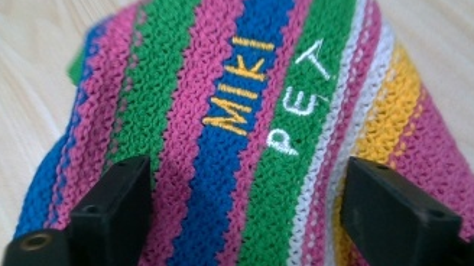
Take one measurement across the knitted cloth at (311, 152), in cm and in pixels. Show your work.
True span ≈ 12.5 cm
Opposite edges: (51, 152), (458, 152)
Span in pixels = 458 - 51 = 407 px
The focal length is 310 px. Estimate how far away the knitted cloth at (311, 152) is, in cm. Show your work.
Depth = focal length * true span / span in pixels = 310 * 12.5 / 407 = 9.5 cm
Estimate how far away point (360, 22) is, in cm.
9.3
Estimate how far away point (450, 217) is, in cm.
6.0
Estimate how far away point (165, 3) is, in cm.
9.8
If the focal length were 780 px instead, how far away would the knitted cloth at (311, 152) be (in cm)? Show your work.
Depth = focal length * true span / span in pixels = 780 * 12.5 / 407 = 24.0 cm
